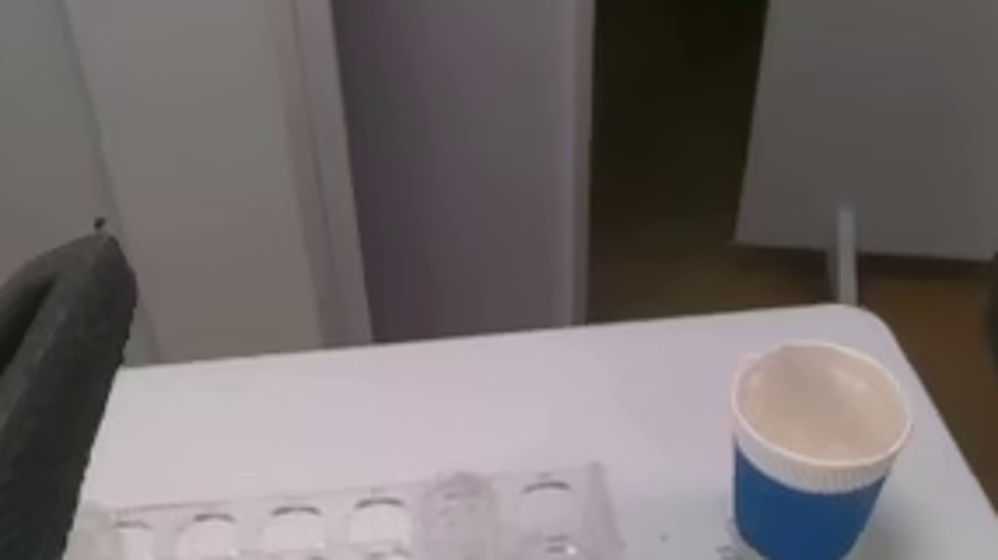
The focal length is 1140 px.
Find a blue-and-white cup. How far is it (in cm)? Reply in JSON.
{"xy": [817, 407], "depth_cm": 50.4}
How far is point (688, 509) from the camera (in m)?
0.566
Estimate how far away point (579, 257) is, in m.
1.361
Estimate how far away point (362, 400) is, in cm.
63.2
